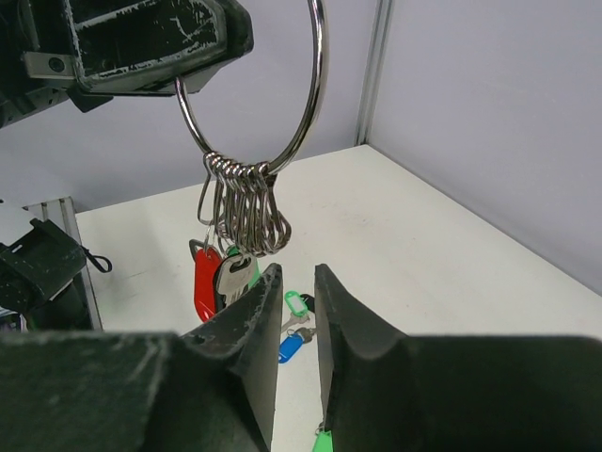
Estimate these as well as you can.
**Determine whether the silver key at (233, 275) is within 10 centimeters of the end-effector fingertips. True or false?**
True.

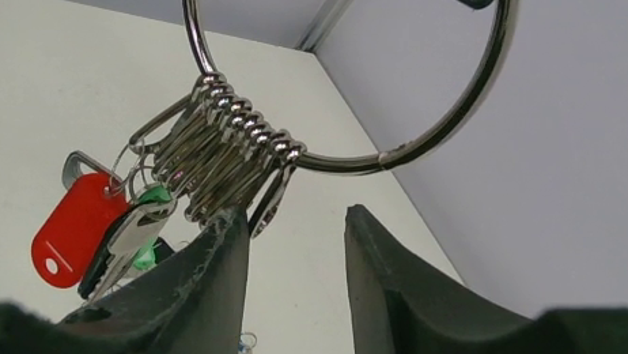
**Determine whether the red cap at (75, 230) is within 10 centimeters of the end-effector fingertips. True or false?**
True.

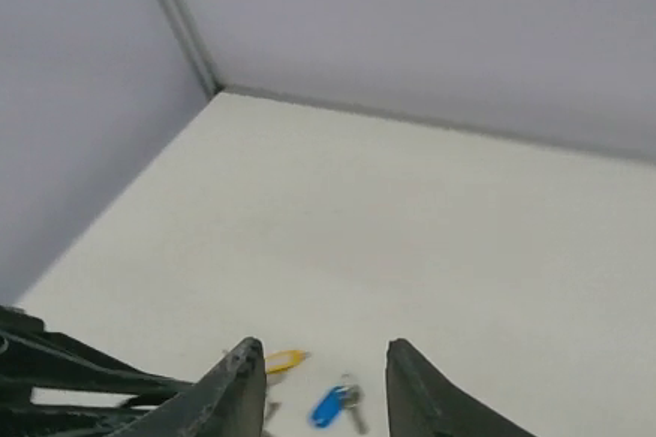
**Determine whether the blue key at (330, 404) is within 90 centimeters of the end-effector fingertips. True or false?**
True.

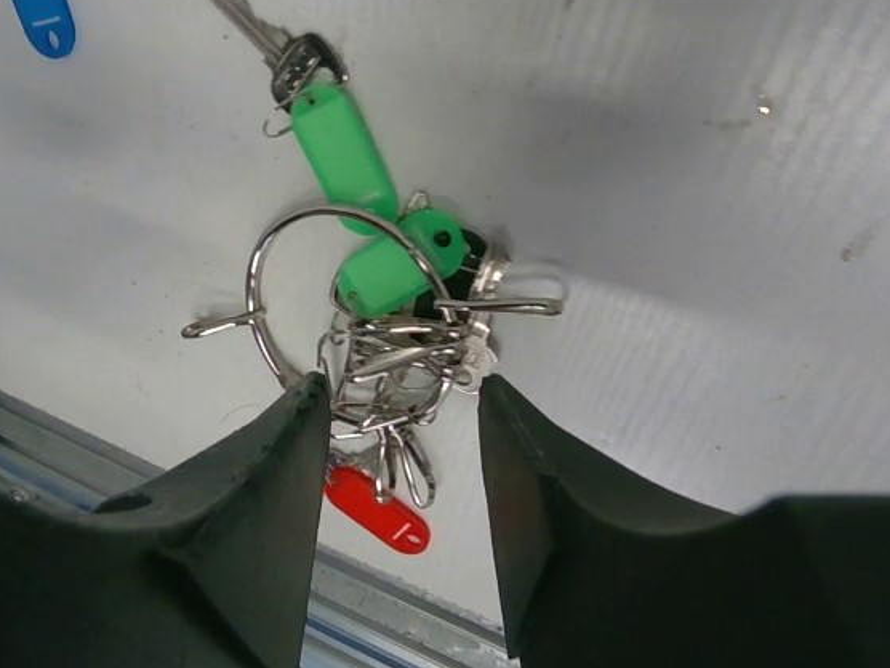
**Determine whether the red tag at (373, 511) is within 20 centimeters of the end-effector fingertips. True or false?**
True.

